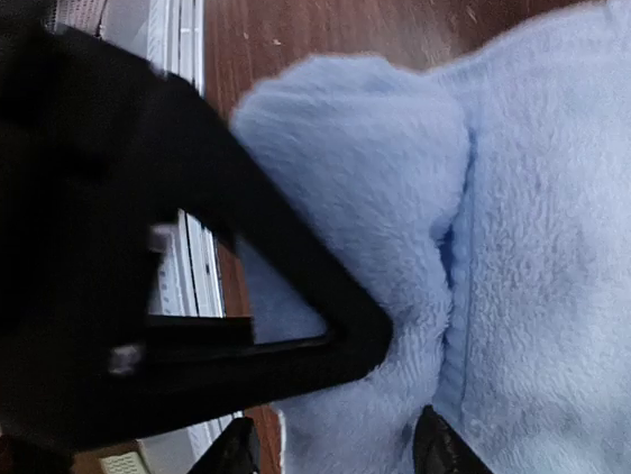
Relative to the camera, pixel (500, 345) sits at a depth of 99 mm.
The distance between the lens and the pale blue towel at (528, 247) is 93 mm.
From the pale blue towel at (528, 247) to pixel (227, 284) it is 183 mm.
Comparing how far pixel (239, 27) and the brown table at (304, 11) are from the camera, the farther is pixel (239, 27).
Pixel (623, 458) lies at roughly 70 mm from the camera.
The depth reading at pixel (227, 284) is 234 mm.
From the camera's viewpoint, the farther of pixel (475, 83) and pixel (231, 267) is pixel (231, 267).
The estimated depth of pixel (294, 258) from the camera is 76 mm.
